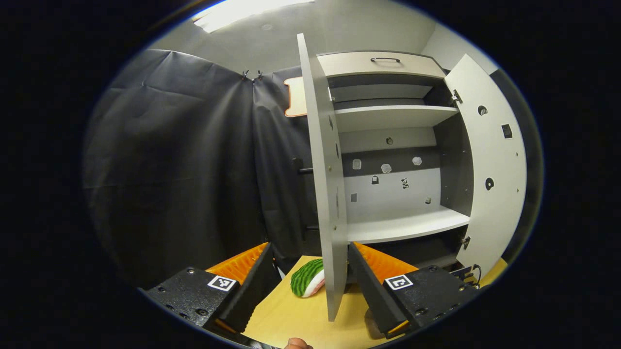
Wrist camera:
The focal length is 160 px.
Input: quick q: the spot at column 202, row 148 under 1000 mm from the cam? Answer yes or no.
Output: Yes
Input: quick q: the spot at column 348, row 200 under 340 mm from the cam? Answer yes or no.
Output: No
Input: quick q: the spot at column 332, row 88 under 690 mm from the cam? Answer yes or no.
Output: Yes
